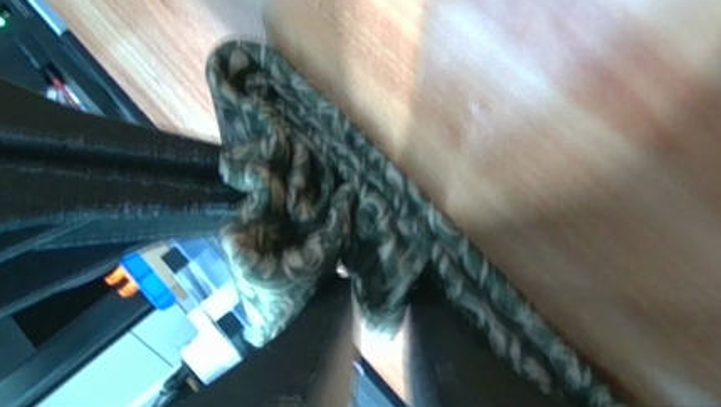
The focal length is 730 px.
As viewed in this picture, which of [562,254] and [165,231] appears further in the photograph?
[165,231]

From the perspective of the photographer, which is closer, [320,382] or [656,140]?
[656,140]

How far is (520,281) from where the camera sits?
4.68 inches

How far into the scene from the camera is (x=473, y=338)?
105mm

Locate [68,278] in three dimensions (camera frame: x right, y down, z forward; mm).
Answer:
(-61, 16, 152)

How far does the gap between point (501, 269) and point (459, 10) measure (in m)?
0.055

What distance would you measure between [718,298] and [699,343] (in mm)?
12

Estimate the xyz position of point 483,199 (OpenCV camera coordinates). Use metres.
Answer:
(0.019, -0.001, 0.109)

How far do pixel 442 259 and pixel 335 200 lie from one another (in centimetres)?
2.2

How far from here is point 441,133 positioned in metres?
0.106

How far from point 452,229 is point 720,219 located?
61 millimetres

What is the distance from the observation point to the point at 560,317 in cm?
11.5

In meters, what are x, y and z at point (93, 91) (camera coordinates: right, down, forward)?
(-0.154, -0.065, 0.424)

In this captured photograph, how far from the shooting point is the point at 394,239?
5.09 inches

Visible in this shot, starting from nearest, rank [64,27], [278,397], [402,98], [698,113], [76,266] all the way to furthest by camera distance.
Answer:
1. [698,113]
2. [278,397]
3. [402,98]
4. [76,266]
5. [64,27]

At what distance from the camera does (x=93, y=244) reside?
0.491ft

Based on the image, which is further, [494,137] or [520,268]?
[520,268]

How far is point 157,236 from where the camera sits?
14.6 centimetres

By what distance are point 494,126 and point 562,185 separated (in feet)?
0.037

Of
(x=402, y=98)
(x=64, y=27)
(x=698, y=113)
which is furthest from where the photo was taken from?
(x=64, y=27)

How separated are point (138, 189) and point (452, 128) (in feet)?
0.186

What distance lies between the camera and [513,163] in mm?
94

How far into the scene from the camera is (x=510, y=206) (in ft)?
0.339
